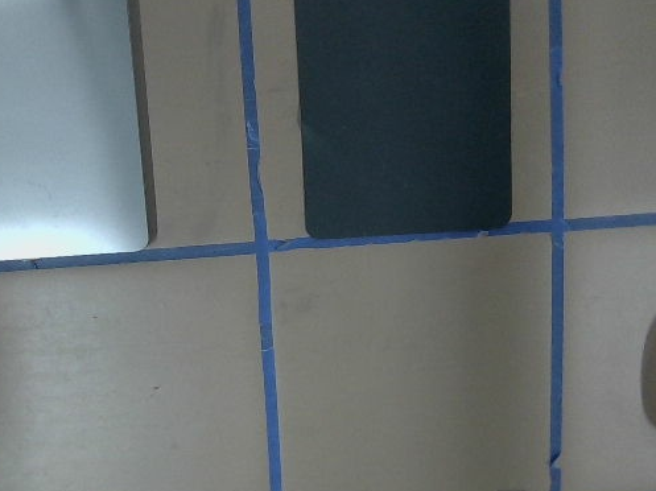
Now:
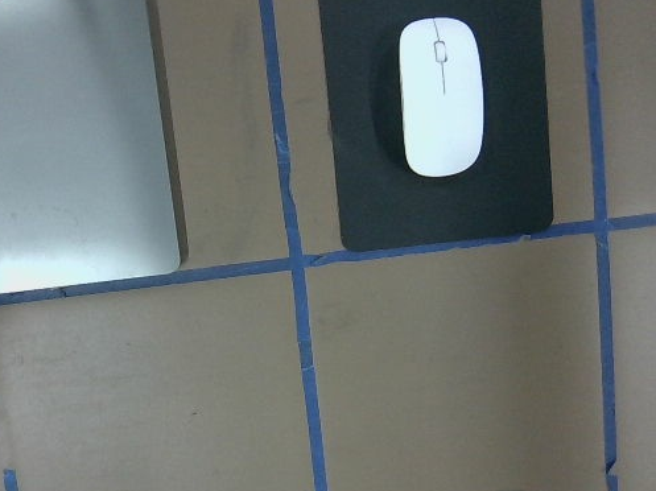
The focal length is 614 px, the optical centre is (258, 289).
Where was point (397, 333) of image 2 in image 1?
[356, 320]
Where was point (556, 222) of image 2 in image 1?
[514, 220]
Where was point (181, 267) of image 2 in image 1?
[149, 245]
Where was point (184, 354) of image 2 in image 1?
[148, 330]
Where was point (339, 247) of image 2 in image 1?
[303, 234]
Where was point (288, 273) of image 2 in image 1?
[253, 257]
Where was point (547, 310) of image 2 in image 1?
[501, 305]
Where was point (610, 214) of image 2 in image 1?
[567, 215]
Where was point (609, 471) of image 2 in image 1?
[552, 464]
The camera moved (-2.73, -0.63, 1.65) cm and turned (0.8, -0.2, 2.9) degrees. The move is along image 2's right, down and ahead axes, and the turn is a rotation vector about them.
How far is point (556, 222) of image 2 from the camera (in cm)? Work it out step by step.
In image 1: (514, 220)
Lens distortion: small
Corrected for the turn = (514, 220) rotated by (-0.8, 0.2, -2.9) degrees = (512, 216)
Shift in x = 512 - 556 = -44 px
Pixels from centre = 512 - 258 = 254 px
Depth = (focal length × move right - pixels from centre × move ahead) / shift = (614 × (-2.73) - 254 × 1.65) / (-44) = (-1676.22 - 419.1) / (-44) = -2095.32 / (-44) = 47.6 cm
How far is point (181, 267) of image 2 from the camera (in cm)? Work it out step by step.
In image 1: (149, 245)
Lens distortion: small
Corrected for the turn = (149, 245) rotated by (-0.8, 0.2, -2.9) degrees = (149, 259)
Shift in x = 149 - 181 = -32 px
Pixels from centre = 149 - 258 = -109 px
Depth = (focal length × move right - pixels from centre × move ahead) / shift = (614 × (-2.73) - (-109) × 1.65) / (-32) = (-1676.22 - (-179.85)) / (-32) = -1496.37 / (-32) = 46.8 cm
